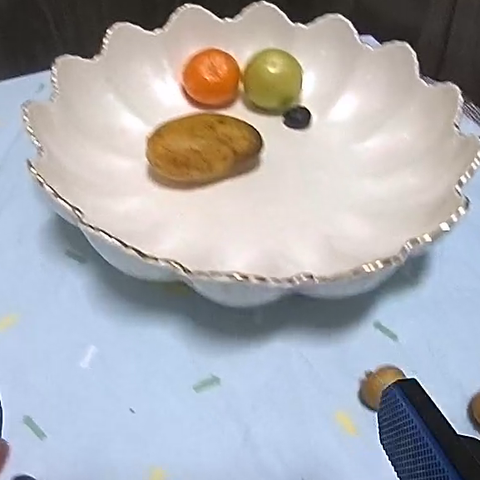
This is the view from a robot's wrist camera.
Question: In the image, to move the green fruit near (x=274, y=79) to the white bowl near (x=395, y=177), is the direction down or up?
Answer: Down.

Question: So if the brown oval fruit near (x=203, y=150) were to go to where the white bowl near (x=395, y=177) is, what's that move in the camera's left/right, up/down and forward/back?
Answer: Right by 132 millimetres; down by 13 millimetres; forward by 11 millimetres.

Question: Which way across the photo must the blue cloth near (x=112, y=343) be dragged so that it reaches the dark berry? Answer right or left.
Answer: Right.

Question: Direction check: does moving the green fruit near (x=274, y=79) to the white bowl near (x=395, y=177) mean going left or right in the image?
Answer: Right.

Question: Is the green fruit near (x=274, y=79) wider than what fits between fingers that open to 70 millimetres? Answer yes or no.
Answer: No.

Question: In this photo, which way must the brown oval fruit near (x=203, y=150) travel vertically to reach the blue cloth near (x=112, y=343): up or down?
Answer: Down.

Question: vertically in the picture, does the dark berry go down or up to reach the blue cloth near (x=112, y=343)?
Answer: Down.

